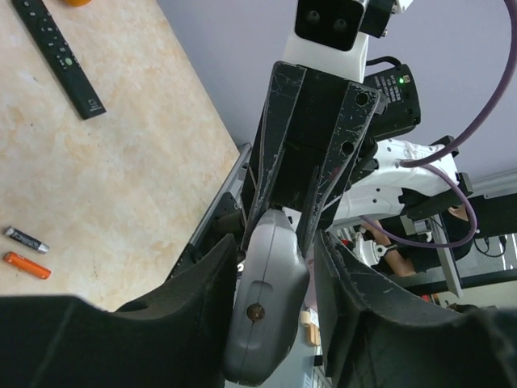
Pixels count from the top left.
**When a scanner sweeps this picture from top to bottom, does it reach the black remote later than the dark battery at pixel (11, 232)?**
no

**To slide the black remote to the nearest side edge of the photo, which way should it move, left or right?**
left

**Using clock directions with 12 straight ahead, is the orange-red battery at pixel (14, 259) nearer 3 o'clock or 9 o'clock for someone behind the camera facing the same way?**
9 o'clock

